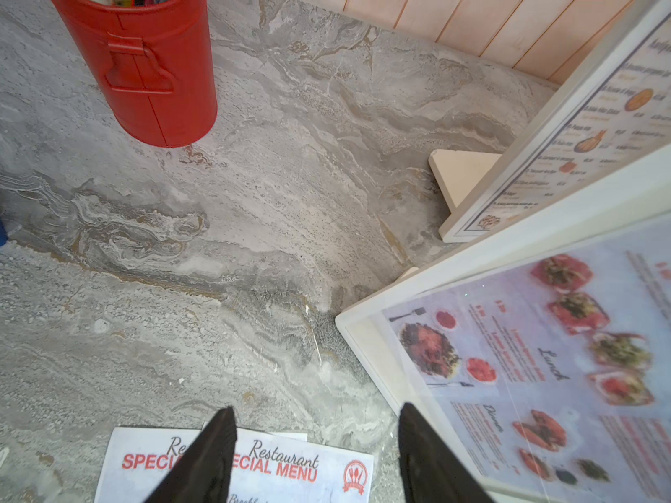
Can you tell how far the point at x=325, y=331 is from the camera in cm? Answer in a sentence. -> The depth of the point at x=325, y=331 is 25 centimeters.
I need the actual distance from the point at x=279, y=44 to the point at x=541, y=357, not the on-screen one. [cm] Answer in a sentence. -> The distance from the point at x=279, y=44 to the point at x=541, y=357 is 36 centimeters.
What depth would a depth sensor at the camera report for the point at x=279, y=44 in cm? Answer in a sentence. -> From the look of it, the point at x=279, y=44 is 32 centimeters from the camera.
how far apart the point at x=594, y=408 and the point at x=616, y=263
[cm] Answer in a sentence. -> The estimated distance from the point at x=616, y=263 to the point at x=594, y=408 is 7 centimeters.
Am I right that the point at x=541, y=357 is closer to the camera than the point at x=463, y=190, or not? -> Yes
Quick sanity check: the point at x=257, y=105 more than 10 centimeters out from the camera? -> Yes
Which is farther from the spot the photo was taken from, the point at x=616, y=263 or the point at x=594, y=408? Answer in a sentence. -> Of the point at x=616, y=263 and the point at x=594, y=408, the camera is farther from the point at x=594, y=408.
